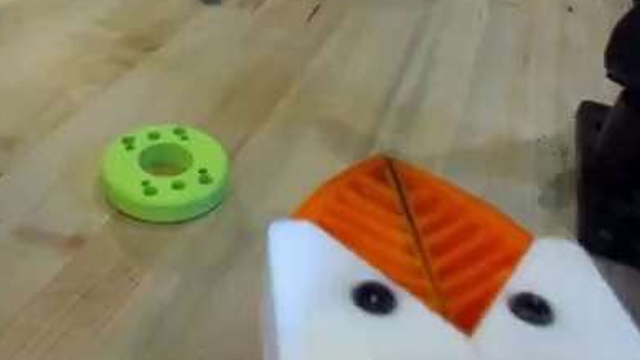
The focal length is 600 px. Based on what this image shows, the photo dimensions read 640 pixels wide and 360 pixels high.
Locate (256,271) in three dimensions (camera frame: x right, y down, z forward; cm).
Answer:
(-4.0, 5.6, 37.2)

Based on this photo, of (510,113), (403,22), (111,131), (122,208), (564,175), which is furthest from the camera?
(403,22)

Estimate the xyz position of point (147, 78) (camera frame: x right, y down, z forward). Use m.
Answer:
(-0.154, -0.090, 0.518)

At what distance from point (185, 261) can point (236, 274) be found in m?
0.03

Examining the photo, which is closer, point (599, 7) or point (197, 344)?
point (197, 344)

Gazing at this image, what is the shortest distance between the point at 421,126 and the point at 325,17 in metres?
0.21

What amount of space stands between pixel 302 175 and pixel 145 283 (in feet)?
0.49

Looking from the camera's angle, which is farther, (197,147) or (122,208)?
(197,147)

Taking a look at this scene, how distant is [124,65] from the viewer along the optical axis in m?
0.53

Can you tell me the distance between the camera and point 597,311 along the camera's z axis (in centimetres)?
11.9

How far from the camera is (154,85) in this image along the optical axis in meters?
0.51

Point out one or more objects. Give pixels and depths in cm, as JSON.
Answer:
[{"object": "flat green disc", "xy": [164, 170], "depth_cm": 41.8}]

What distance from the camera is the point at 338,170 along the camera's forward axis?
1.517 feet

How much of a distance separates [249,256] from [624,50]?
0.897ft

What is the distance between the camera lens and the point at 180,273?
360 millimetres

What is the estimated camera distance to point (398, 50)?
63.0 cm

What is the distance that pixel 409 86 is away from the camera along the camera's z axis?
57.6 centimetres

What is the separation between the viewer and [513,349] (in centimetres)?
10.9
